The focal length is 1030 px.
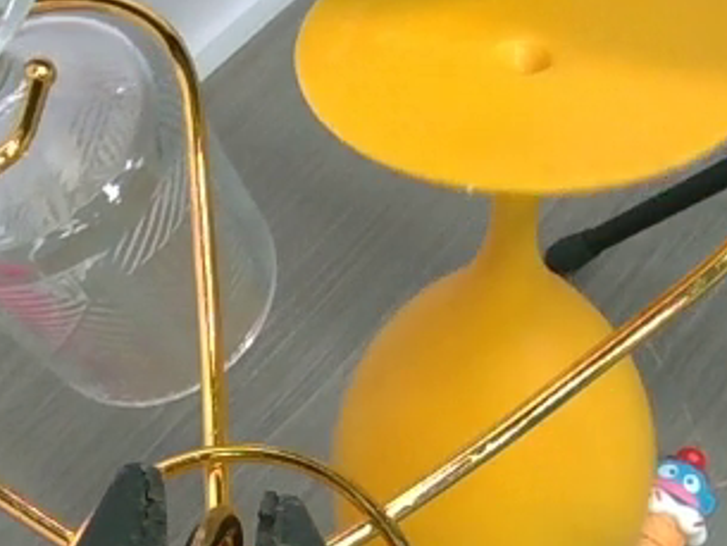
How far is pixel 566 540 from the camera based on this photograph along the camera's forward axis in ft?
0.764

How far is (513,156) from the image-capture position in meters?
0.157

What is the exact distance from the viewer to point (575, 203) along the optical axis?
59.8 cm

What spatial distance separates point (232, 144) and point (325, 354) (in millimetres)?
160

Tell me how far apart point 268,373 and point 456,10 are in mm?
377

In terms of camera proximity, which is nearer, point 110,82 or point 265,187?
point 110,82

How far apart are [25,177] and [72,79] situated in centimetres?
2.0

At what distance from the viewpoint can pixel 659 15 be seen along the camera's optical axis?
17.2 centimetres

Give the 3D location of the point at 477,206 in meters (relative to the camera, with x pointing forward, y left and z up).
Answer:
(0.598, -0.062, 0.036)

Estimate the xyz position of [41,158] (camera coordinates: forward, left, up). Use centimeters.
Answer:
(18.7, 5.9, 2.1)

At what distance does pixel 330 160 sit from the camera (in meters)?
0.622

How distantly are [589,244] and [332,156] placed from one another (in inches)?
6.30

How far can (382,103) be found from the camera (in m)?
0.167

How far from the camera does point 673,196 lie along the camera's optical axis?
55.2cm

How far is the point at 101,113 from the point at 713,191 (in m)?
0.425

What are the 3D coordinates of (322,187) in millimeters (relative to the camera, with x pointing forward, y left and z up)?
(609, 26, 49)

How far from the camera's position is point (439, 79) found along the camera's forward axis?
16.9cm

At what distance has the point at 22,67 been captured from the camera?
187 millimetres

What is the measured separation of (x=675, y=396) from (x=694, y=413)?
1.2 centimetres
